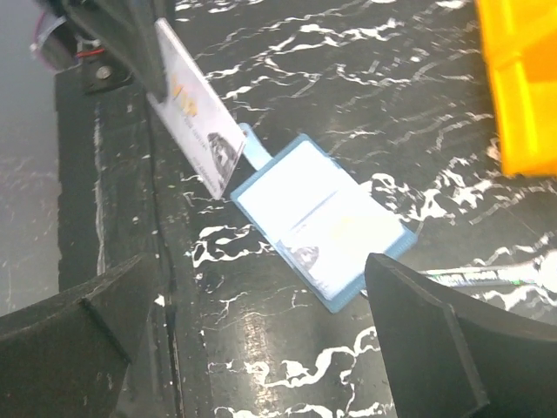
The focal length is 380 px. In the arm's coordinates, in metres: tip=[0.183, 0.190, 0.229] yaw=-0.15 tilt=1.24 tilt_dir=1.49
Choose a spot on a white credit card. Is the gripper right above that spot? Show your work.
White credit card: pixel (204, 130)
Going straight down, the gripper lands at: (305, 315)
Offset right in the image: about -0.033 m
Offset up in the image: about 0.075 m
Image right, in the arm's axes = (cos(yaw), sin(yaw)) = (cos(-0.15), sin(-0.15)) = (0.989, -0.149)
Image up, in the arm's axes = (-sin(yaw), cos(yaw)) = (0.149, 0.989)
Move = offset right * image right + offset up * image up = -0.033 * (0.989, -0.149) + 0.075 * (0.149, 0.989) = (-0.021, 0.079) m
Goal = tip + move = (0.183, 0.190) + (-0.021, 0.079) = (0.162, 0.269) m
Distance to move = sqrt((-0.021)^2 + 0.079^2) = 0.082 m
Lined up (within 0.02 m)? 0.082 >= 0.02, so no
